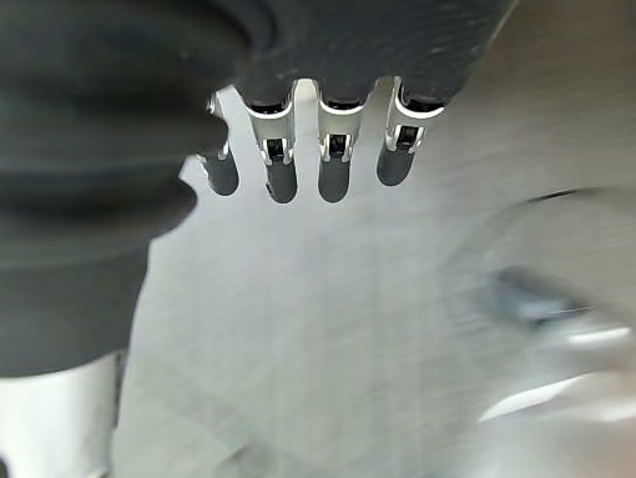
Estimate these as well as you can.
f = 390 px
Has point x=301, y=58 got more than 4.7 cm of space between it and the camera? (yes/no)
Yes
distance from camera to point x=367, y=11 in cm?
7.4 cm
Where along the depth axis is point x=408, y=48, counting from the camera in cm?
8.7 cm
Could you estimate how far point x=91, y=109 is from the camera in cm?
4.7 cm
